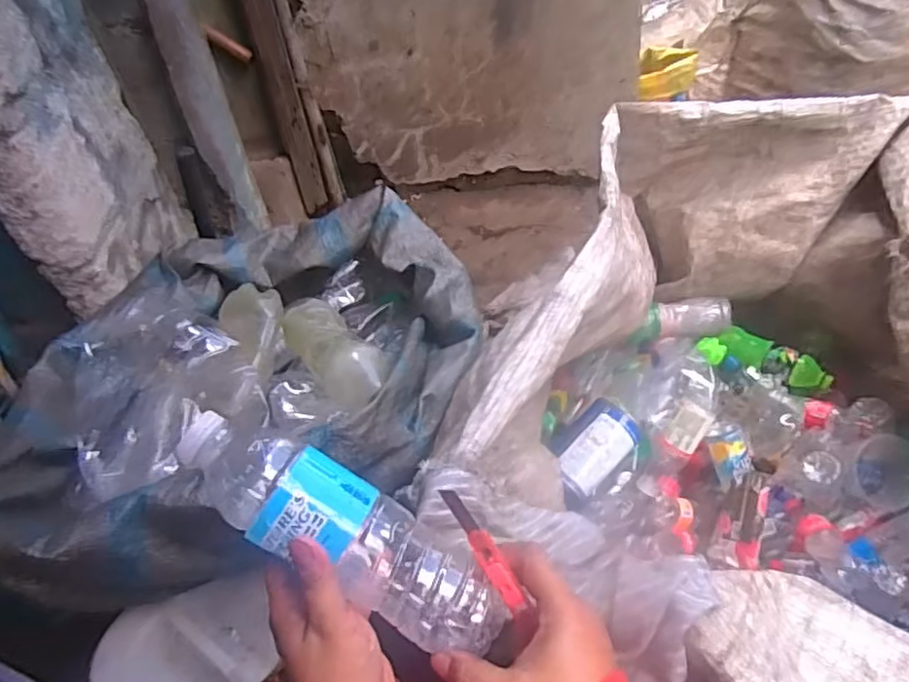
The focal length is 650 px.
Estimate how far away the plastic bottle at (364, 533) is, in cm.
38.3
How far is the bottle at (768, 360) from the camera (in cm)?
132.7
